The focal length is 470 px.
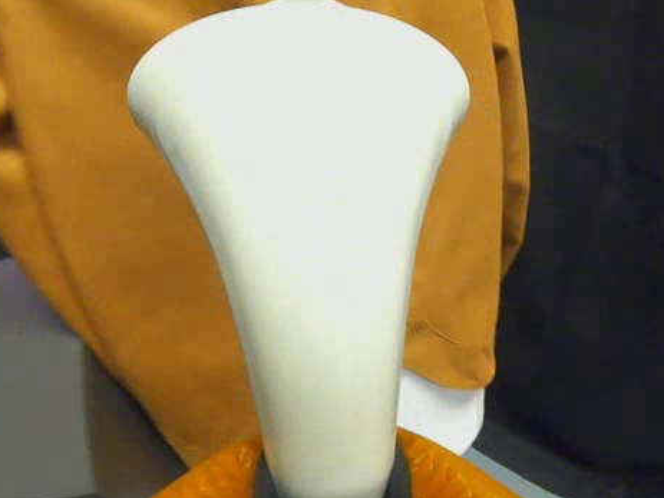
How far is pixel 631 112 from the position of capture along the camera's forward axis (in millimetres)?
596

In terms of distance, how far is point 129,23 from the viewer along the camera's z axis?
0.760ft

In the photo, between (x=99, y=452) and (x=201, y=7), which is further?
(x=201, y=7)

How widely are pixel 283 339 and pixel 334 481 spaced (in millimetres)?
45

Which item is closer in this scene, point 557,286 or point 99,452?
point 99,452

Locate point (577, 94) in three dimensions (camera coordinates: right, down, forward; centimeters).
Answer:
(41.0, -29.4, 67.0)

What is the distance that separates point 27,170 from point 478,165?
1.111 feet

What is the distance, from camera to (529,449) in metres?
1.051

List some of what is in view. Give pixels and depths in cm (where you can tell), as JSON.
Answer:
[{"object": "shirt", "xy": [66, 131], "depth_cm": 24.1}, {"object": "steamer", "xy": [304, 188]}]

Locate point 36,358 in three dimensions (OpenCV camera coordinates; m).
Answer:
(-0.205, 0.088, 0.272)

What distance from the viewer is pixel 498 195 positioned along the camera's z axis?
0.397 m

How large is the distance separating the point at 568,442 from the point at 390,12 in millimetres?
1144

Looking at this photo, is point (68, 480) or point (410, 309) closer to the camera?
point (68, 480)

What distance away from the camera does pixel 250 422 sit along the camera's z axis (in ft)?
1.231

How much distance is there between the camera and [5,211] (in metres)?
0.242

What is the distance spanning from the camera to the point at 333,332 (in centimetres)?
9.9

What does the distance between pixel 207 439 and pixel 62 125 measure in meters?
0.300

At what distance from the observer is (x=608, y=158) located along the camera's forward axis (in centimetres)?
66.5
